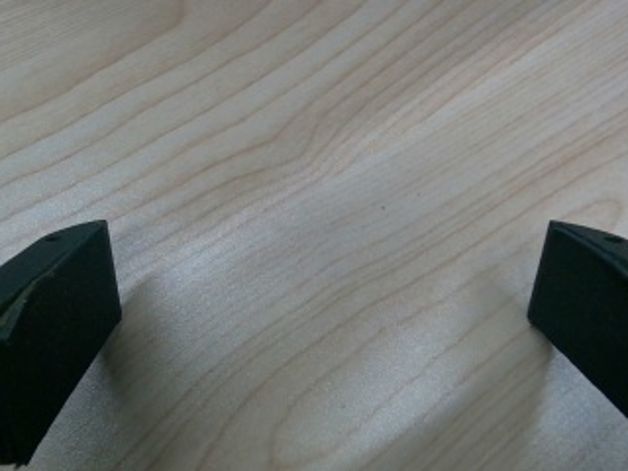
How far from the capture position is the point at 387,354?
0.12 m

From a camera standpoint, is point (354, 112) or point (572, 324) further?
point (354, 112)

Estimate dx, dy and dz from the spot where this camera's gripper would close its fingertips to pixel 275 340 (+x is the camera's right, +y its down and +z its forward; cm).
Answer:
(-1.4, 2.3, 0.5)

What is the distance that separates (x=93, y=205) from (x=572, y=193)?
15.6 centimetres

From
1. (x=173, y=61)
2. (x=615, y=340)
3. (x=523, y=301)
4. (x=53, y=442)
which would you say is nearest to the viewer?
(x=615, y=340)

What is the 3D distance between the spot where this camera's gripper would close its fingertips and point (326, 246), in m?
0.02

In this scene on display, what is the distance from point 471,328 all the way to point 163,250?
9.3 cm

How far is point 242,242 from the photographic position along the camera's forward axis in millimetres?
129

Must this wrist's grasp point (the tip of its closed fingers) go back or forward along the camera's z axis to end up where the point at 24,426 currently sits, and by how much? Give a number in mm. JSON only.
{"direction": "back", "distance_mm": 50}

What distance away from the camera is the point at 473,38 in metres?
0.17

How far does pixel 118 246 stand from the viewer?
4.90 inches

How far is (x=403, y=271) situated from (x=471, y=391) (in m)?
0.04

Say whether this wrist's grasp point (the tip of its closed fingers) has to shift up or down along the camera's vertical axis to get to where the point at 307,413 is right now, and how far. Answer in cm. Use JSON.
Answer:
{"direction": "down", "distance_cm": 4.0}

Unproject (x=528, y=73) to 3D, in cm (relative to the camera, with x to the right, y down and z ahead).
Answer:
(8.2, -6.2, 16.7)

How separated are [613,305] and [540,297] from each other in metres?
0.02

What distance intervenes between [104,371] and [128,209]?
5.1cm

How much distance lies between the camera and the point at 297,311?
0.12 metres

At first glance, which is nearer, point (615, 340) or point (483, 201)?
point (615, 340)

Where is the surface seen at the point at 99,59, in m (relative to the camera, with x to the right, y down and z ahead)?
(-0.080, -0.065, 0.152)

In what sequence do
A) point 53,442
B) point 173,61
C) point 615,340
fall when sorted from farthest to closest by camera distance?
point 173,61 → point 53,442 → point 615,340

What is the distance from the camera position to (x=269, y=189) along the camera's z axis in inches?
5.38

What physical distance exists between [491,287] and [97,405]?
0.12 metres

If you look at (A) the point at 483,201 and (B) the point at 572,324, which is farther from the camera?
(A) the point at 483,201

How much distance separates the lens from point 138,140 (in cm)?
14.0

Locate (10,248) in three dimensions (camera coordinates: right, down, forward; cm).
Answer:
(-9.1, 0.4, 12.1)

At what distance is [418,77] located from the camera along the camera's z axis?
162mm

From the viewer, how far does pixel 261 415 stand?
0.364 ft
